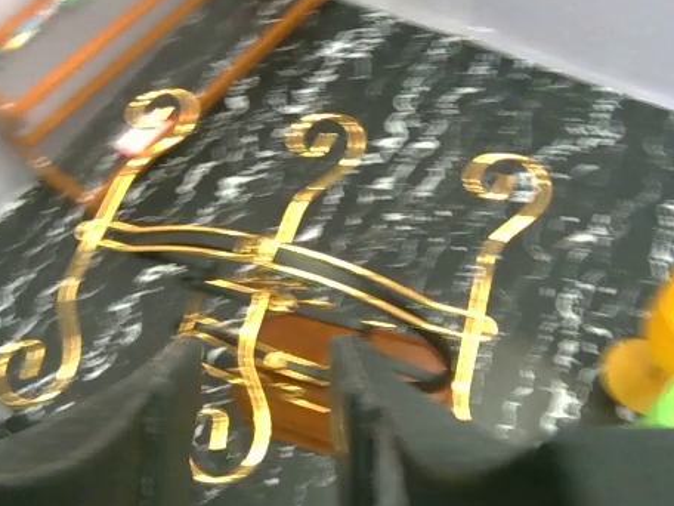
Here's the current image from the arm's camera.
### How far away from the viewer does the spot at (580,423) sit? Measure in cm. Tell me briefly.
Relative to the camera, the spot at (580,423) sits at a depth of 54.9 cm.

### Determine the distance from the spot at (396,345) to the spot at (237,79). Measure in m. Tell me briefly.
The distance separating the spot at (396,345) and the spot at (237,79) is roughly 0.451 m.

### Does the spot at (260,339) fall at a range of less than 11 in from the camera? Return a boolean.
false

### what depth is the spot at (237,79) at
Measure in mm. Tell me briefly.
The range from the camera to the spot at (237,79) is 814 mm.

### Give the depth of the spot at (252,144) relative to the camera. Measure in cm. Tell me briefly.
Looking through the camera, the spot at (252,144) is about 75.6 cm away.

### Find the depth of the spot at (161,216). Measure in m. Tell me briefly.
The z-distance from the camera to the spot at (161,216) is 0.715 m.

